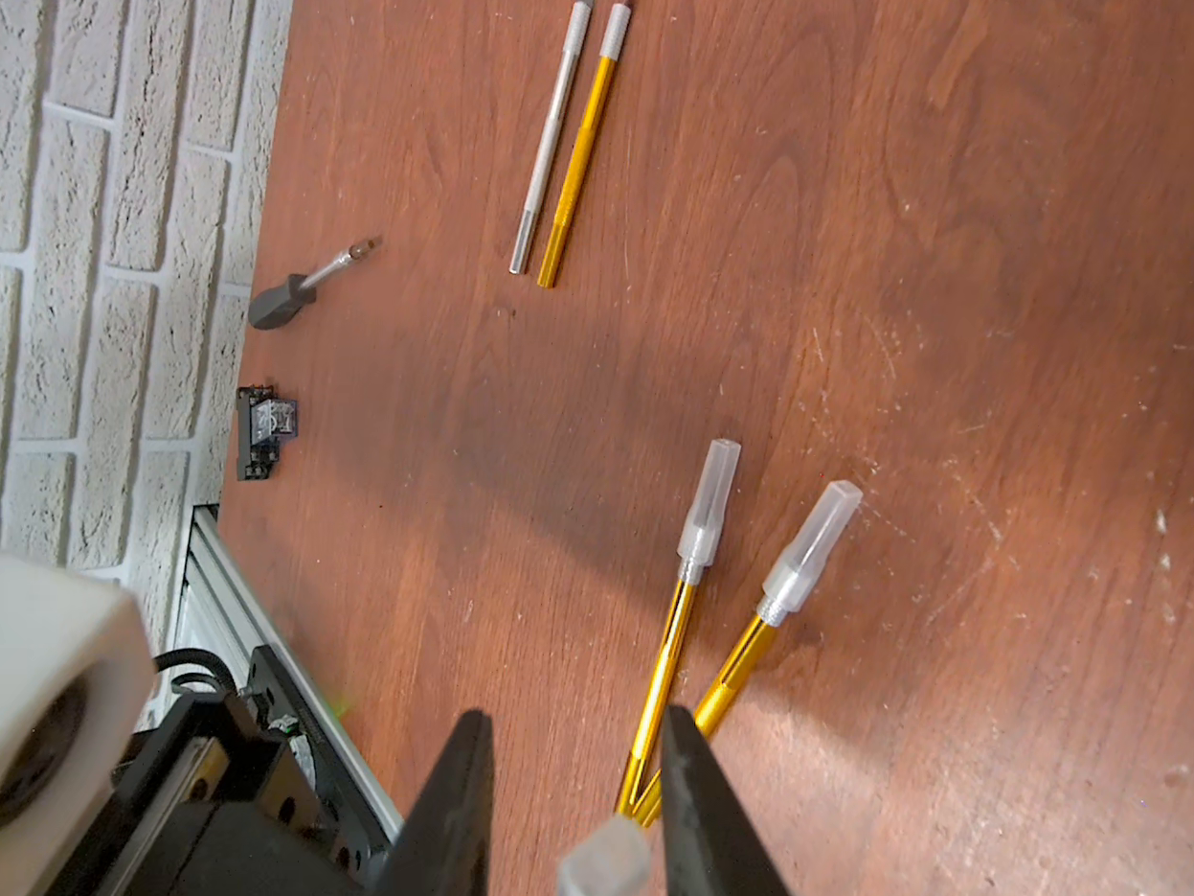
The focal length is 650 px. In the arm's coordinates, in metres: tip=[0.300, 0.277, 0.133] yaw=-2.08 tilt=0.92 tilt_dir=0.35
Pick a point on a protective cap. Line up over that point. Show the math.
Protective cap: at (803, 561)
Spot straight below the gripper: (887, 604)
Gap right in the picture ≈ -0.021 m
Gap up in the picture ≈ 0.010 m
Picture right, in the arm's axes = (cos(yaw), sin(yaw)) = (cos(-2.08), sin(-2.08)) = (-0.487, -0.873)
Picture up, in the arm's axes = (-sin(yaw), cos(yaw)) = (0.873, -0.487)
Move = gap right * picture right + gap up * picture up = -0.021 * (-0.487, -0.873) + 0.010 * (0.873, -0.487) = (0.019, 0.013) m
Goal = tip + move = (0.300, 0.277) + (0.019, 0.013) = (0.319, 0.290) m
Length of the move = sqrt(0.019^2 + 0.013^2) = 0.023 m
Already lined up (within 0.02 m)? 0.023 >= 0.02, so no
